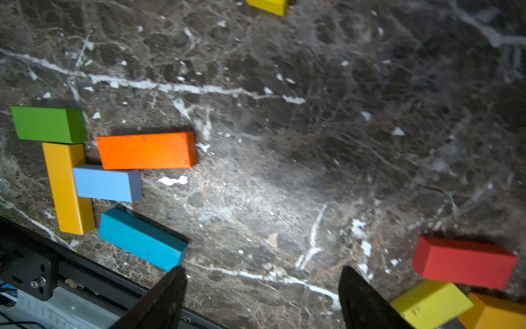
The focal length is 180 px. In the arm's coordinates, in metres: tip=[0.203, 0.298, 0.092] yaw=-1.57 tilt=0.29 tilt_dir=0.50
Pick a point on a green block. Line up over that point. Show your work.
Green block: pixel (41, 124)
Where the gripper would land: (273, 207)
Error right in the picture ≈ -0.215 m
Error up in the picture ≈ 0.070 m
Picture right, in the arm's axes = (cos(yaw), sin(yaw)) = (cos(-1.57), sin(-1.57)) = (0.001, -1.000)
Picture up, in the arm's axes = (-sin(yaw), cos(yaw)) = (1.000, 0.001)
Move = error right × picture right + error up × picture up = -0.215 × (0.001, -1.000) + 0.070 × (1.000, 0.001) = (0.070, 0.215) m
New position = tip + move = (0.203, 0.298) + (0.070, 0.215) = (0.273, 0.513) m
Distance to move = √(0.070² + 0.215²) = 0.226 m
Lined up to begin with (within 0.02 m)? 0.226 ≥ 0.02, so no
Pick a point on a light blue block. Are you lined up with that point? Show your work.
Light blue block: pixel (125, 231)
Where the gripper would land: (273, 207)
Error right in the picture ≈ -0.149 m
Error up in the picture ≈ -0.029 m
Picture right, in the arm's axes = (cos(yaw), sin(yaw)) = (cos(-1.57), sin(-1.57)) = (0.001, -1.000)
Picture up, in the arm's axes = (-sin(yaw), cos(yaw)) = (1.000, 0.001)
Move = error right × picture right + error up × picture up = -0.149 × (0.001, -1.000) + (-0.029) × (1.000, 0.001) = (-0.029, 0.149) m
New position = tip + move = (0.203, 0.298) + (-0.029, 0.149) = (0.174, 0.447) m
Distance to move = √((-0.029)² + 0.149²) = 0.152 m
Lined up (within 0.02 m)? 0.152 ≥ 0.02, so no
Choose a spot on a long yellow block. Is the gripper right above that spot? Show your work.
Long yellow block: pixel (477, 319)
Where the gripper would land: (273, 207)
Error right in the picture ≈ 0.181 m
Error up in the picture ≈ -0.083 m
Picture right, in the arm's axes = (cos(yaw), sin(yaw)) = (cos(-1.57), sin(-1.57)) = (0.001, -1.000)
Picture up, in the arm's axes = (-sin(yaw), cos(yaw)) = (1.000, 0.001)
Move = error right × picture right + error up × picture up = 0.181 × (0.001, -1.000) + (-0.083) × (1.000, 0.001) = (-0.083, -0.181) m
New position = tip + move = (0.203, 0.298) + (-0.083, -0.181) = (0.120, 0.117) m
Distance to move = √((-0.083)² + (-0.181)²) = 0.199 m
Lined up (within 0.02 m)? 0.199 ≥ 0.02, so no
